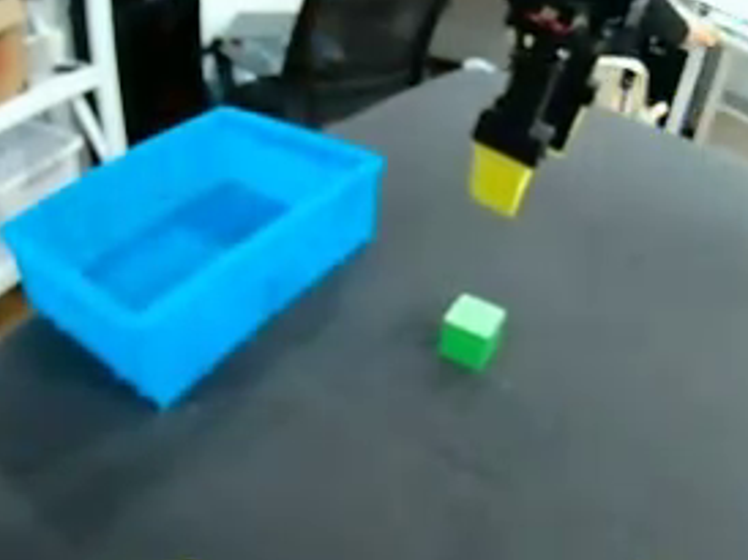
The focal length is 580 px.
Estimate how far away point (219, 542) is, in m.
0.260
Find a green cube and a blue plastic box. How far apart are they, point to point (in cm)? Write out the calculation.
Green cube: at (470, 334), depth ≈ 34.5 cm
Blue plastic box: at (200, 244), depth ≈ 41.5 cm
Offset across the image ≈ 21.1 cm
Depth offset = 41.5 − 34.5 = 7.0 cm
Straight-line distance = √(offset across the image² + depth offset²) = √(21.1² + 7.0²) = 22.2 cm
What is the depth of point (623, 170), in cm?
60.9
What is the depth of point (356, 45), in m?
1.225
